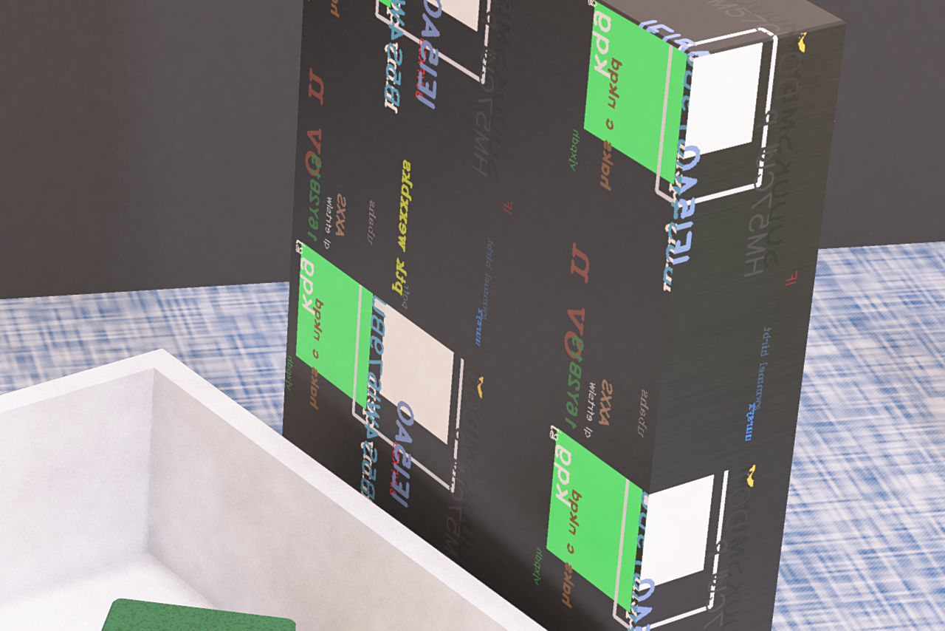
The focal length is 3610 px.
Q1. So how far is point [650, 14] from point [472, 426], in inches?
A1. As the crow flies, point [650, 14] to point [472, 426] is 6.6 inches.

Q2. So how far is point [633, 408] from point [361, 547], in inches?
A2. As the crow flies, point [633, 408] to point [361, 547] is 5.3 inches.

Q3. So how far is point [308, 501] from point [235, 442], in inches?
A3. As the crow flies, point [308, 501] to point [235, 442] is 1.6 inches.

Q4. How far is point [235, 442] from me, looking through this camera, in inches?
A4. From where the picture was taken, point [235, 442] is about 46.2 inches away.

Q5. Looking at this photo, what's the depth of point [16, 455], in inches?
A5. The depth of point [16, 455] is 46.5 inches.

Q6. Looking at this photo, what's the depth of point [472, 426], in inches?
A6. Point [472, 426] appears at a camera distance of 43.3 inches.

